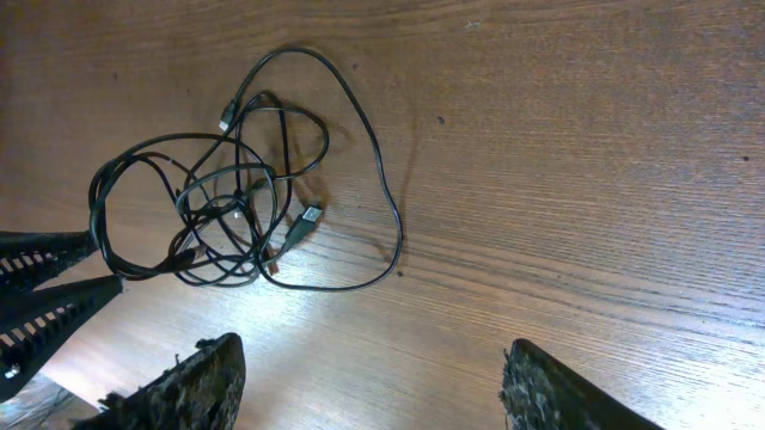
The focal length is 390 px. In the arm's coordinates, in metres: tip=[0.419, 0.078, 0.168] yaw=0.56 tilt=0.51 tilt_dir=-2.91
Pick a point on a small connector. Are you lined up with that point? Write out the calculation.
Small connector: at (227, 117)
Where the gripper would land: (509, 204)
Error right in the image ≈ -0.240 m
Error up in the image ≈ 0.048 m
Image right, in the arm's axes = (cos(yaw), sin(yaw)) = (cos(0.56), sin(0.56)) = (0.847, 0.531)
Image up, in the arm's axes = (-sin(yaw), cos(yaw)) = (-0.531, 0.847)
Move = error right × image right + error up × image up = -0.240 × (0.847, 0.531) + 0.048 × (-0.531, 0.847) = (-0.229, -0.087) m
Target = tip + move = (0.419, 0.078) + (-0.229, -0.087) = (0.190, -0.009) m
Length of the move = √((-0.229)² + (-0.087)²) = 0.245 m
Lined up (within 0.02 m)? 0.245 ≥ 0.02, so no
